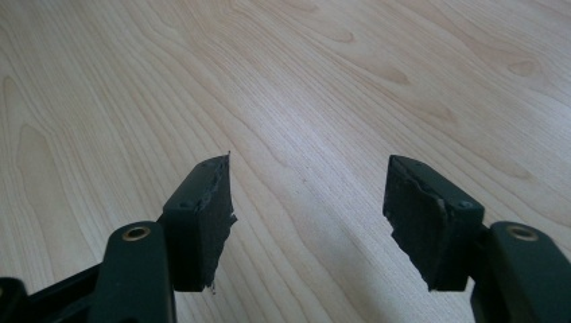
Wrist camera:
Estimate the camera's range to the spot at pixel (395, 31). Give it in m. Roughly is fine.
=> 0.20 meters
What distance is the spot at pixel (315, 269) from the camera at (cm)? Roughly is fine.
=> 14 centimeters
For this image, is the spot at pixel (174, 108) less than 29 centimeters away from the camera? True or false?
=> True
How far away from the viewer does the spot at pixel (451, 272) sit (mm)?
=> 72 millimeters
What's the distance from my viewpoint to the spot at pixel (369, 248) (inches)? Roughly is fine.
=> 6 inches
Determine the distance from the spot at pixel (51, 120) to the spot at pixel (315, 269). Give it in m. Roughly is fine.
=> 0.21 meters
